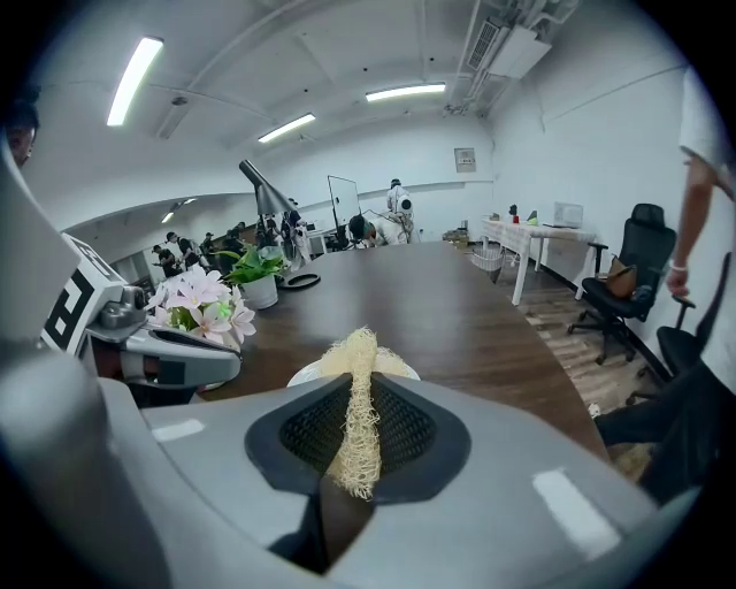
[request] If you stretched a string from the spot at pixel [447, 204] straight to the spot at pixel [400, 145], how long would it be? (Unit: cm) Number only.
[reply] 168.2
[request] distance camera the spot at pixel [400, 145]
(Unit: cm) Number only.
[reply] 311.6
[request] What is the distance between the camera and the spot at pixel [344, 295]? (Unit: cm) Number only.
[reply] 49.3
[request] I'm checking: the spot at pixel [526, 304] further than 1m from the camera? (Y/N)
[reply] Y
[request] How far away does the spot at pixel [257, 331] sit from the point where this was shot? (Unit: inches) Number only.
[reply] 15.0
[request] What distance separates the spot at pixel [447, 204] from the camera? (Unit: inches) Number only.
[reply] 135.0
